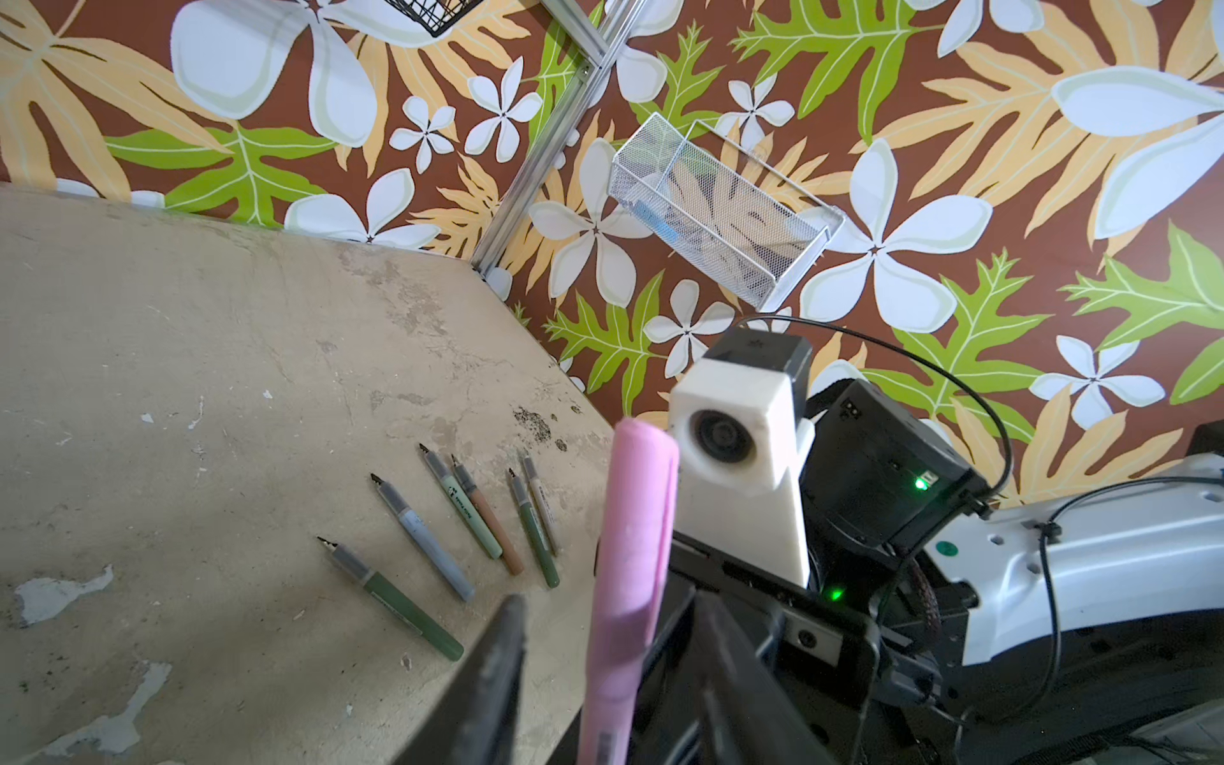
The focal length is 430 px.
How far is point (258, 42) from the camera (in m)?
0.401
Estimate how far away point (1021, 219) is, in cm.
48.8
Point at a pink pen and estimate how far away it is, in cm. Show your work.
Pixel: (639, 511)
Endpoints: (594, 590), (660, 598)
Apparent size = √((660 − 594)² + (598 − 590)²) = 66 px
True size ≈ 1.3 cm
Distance = focal length × true size / apparent size = 430 × 1.3 / 66 = 8.5 cm
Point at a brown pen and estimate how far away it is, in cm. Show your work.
Pixel: (473, 492)
Endpoints: (452, 454), (519, 572)
Apparent size = √((519 − 452)² + (572 − 454)²) = 136 px
True size ≈ 12.1 cm
Distance = focal length × true size / apparent size = 430 × 12.1 / 136 = 38.3 cm
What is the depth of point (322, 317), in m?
0.441
